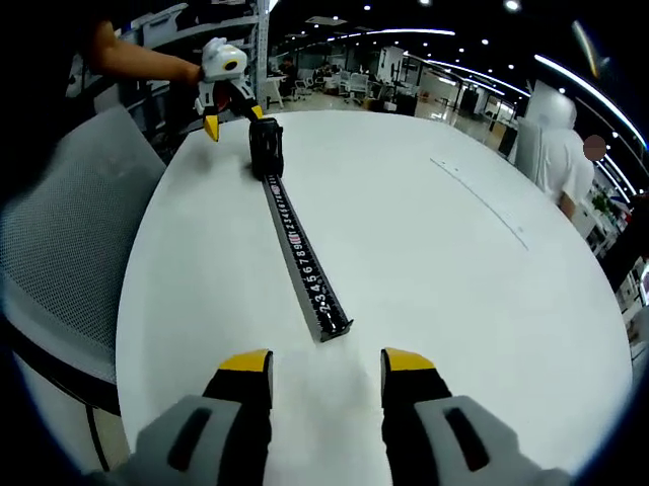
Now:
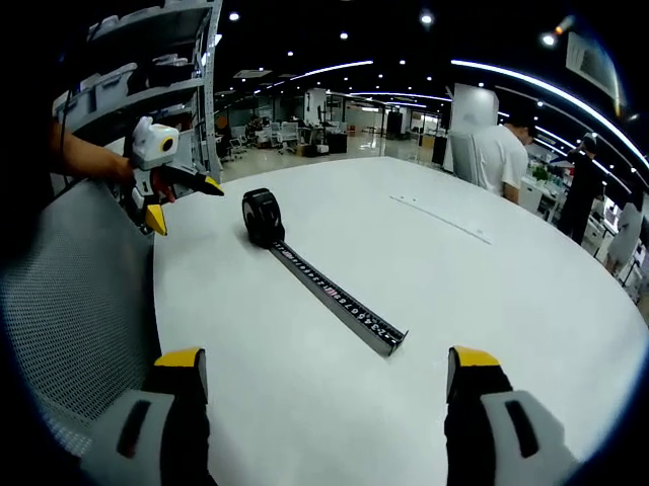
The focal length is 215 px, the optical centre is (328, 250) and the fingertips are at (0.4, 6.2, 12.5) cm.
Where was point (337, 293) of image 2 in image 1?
[300, 242]
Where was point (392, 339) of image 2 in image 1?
[333, 322]
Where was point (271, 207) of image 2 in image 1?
[269, 136]
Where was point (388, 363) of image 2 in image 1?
[318, 350]
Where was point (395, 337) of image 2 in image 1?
[337, 322]
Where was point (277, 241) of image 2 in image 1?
[273, 174]
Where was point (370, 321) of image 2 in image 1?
[318, 288]
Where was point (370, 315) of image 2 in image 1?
[322, 281]
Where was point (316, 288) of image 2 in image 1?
[283, 231]
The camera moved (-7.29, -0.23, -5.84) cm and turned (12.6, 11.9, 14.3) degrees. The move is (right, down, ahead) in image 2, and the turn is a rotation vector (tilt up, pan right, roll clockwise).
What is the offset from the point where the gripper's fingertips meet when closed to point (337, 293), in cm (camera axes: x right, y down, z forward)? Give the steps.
Match in image 1: (300, 242)
Lens distortion: small
Without the rotation = (300, 242) rotated by (-12.6, -11.9, -14.3) degrees = (257, 304)
Shift in x = 257 − 337 = -80 px
Pixels from centre = 257 − 328 = -71 px
Depth = (focal length × move right − pixels from centre × move ahead) ÷ shift = (215 × (-7.29) − (-71) × (-5.84)) ÷ (-80) = (-1567.35 − 414.64) ÷ (-80) = -1981.99 ÷ (-80) = 24.8 cm
Right of the camera = (x − centre x) × depth ÷ focal length = (337 − 328) × 24.8 ÷ 215 = 1.0 cm
Down from the camera = (y − centre y) × depth ÷ focal length = (293 − 250) × 24.8 ÷ 215 = 5.0 cm
From the fingertips = (right, down, depth) − fingertips = (1.0, 5.0, 24.8) − (0.4, 6.2, 12.5) = (0.6, -1.2, 12.3) cm
Would the fingertips close on that exact spot? no
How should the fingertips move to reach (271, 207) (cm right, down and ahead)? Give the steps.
Match in image 1: (269, 136)
Lens distortion: too large to triangulate
Estimated depth ≈ 32.5 cm
Right of the camera ≈ -9.0 cm
Down from the camera ≈ -6.9 cm
From the fingertips = (right, down, depth) − fingertips = (-9.0, -6.9, 32.5) − (0.4, 6.2, 12.5) = (-9.4, -13.1, 20.0) cm
Would the fingertips close on that exact spot? no
